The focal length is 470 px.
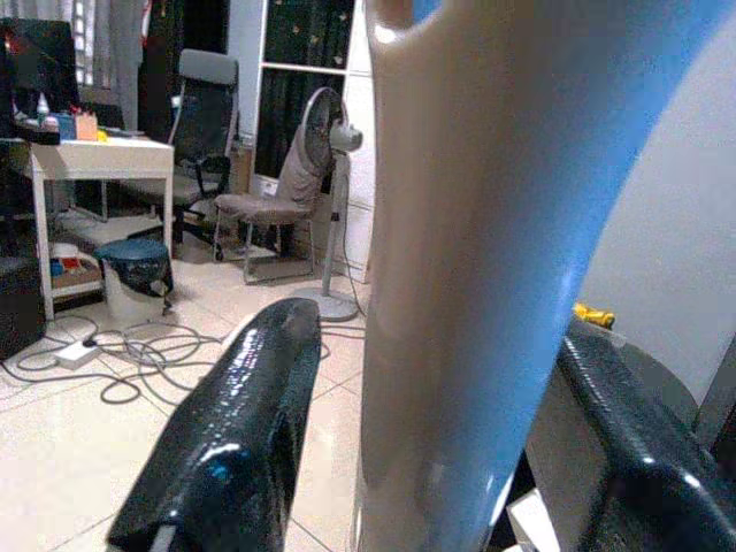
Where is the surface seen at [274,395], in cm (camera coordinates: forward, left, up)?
(6.4, 1.3, -1.7)

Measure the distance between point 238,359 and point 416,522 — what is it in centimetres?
4.1

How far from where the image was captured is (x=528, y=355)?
62mm

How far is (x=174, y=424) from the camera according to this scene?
2.53 inches

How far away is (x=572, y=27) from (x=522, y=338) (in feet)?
0.129

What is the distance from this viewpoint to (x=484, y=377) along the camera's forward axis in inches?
2.48

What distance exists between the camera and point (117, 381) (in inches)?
55.18

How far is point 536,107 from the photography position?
63 mm

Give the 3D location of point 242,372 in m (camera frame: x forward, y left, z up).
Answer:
(0.068, 0.019, -0.014)

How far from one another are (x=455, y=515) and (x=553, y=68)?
66mm

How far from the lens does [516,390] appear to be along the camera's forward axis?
2.52 inches

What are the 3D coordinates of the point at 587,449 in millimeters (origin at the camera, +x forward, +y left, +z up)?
(62, -29, -23)

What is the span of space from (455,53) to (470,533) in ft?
0.234

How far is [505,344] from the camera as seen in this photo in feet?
0.200

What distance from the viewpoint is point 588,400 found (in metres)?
0.063

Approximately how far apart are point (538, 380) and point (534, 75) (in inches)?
1.60

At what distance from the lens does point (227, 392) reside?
0.065 m
